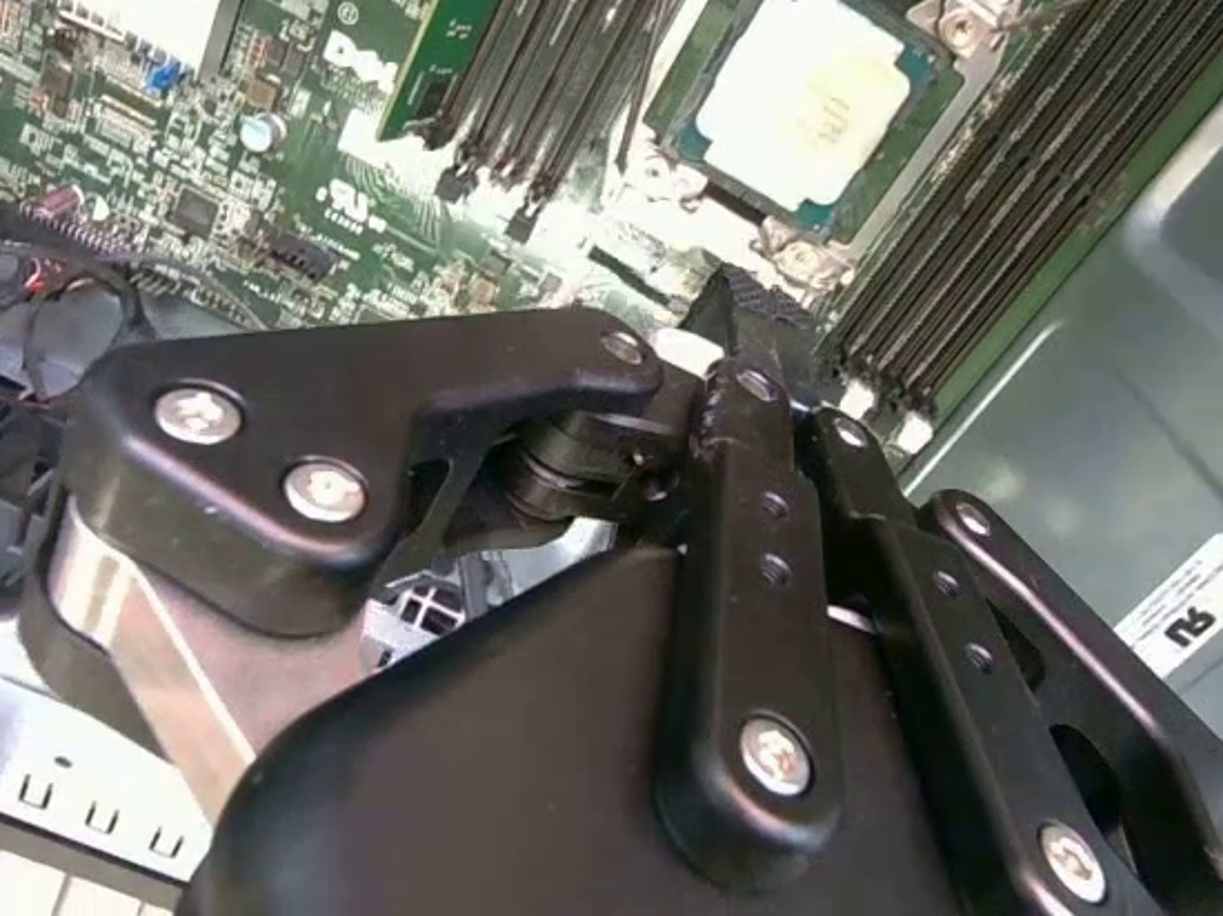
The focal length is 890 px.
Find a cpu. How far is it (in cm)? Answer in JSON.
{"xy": [812, 83], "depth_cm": 21.7}
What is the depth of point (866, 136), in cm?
22.3
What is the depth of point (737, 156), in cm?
22.7
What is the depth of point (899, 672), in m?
0.085
